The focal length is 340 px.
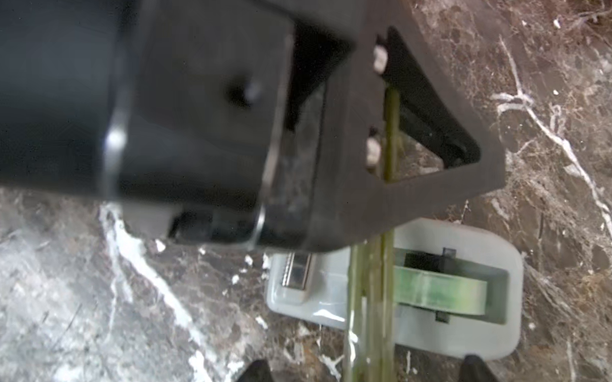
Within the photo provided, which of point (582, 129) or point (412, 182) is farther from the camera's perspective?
point (582, 129)

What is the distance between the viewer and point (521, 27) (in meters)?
0.229

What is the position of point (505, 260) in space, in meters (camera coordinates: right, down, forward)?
(0.092, 0.030, 0.144)

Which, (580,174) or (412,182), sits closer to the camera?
(412,182)

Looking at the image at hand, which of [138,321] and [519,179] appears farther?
[519,179]

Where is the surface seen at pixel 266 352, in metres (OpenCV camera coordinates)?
(-0.018, 0.074, 0.176)

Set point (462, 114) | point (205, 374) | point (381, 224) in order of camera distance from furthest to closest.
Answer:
point (205, 374), point (462, 114), point (381, 224)

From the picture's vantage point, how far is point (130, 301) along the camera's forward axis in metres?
0.176

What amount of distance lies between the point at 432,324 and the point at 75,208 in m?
0.173

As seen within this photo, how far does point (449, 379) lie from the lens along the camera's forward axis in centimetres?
18.0

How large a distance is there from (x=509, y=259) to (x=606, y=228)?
12.9cm

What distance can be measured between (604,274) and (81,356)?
297 mm

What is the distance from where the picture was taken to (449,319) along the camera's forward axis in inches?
5.64

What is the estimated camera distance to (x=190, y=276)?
0.180 metres

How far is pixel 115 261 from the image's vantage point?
17.9cm

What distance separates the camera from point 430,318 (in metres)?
0.146

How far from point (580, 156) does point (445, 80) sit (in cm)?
19.7

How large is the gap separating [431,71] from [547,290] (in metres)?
0.181

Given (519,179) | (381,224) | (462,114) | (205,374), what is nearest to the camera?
(381,224)

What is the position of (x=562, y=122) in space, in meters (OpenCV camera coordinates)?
(0.186, -0.046, 0.218)

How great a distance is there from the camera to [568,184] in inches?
8.22

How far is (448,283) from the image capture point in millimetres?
132

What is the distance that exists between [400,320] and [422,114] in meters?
0.091
